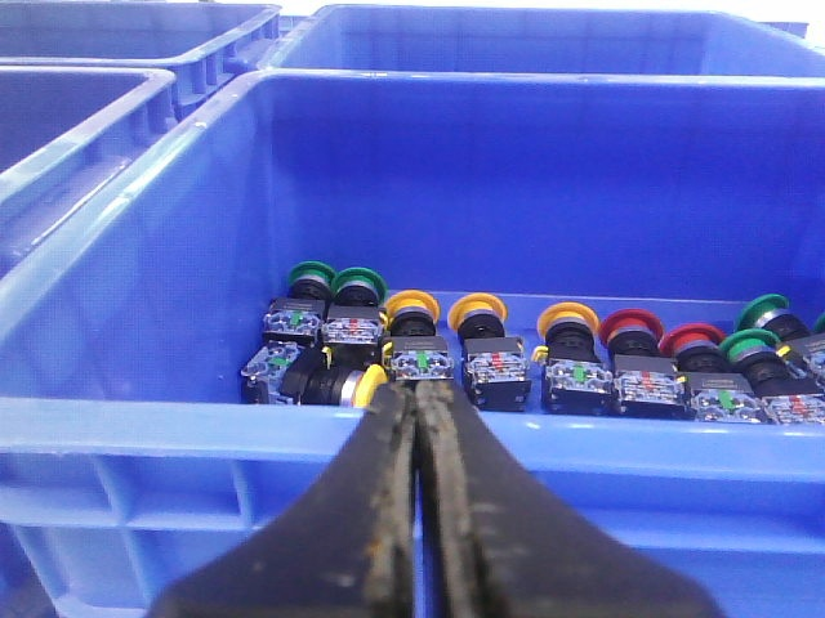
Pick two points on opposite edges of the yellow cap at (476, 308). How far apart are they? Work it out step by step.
Real size ≈ 3.6 cm
Edge pixels: (449, 315), (503, 303)
Apparent size = √((503 − 449)² + (315 − 303)²) = 55 px
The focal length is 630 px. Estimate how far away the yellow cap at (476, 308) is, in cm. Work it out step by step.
Depth = focal length × real size ÷ apparent size = 630 × 3.6 ÷ 55 = 41.2 cm
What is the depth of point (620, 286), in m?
0.468
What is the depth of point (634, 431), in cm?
13.6
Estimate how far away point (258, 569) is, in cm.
6.3
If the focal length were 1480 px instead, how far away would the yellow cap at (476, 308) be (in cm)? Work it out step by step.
Depth = focal length × real size ÷ apparent size = 1480 × 3.6 ÷ 55 = 96.9 cm
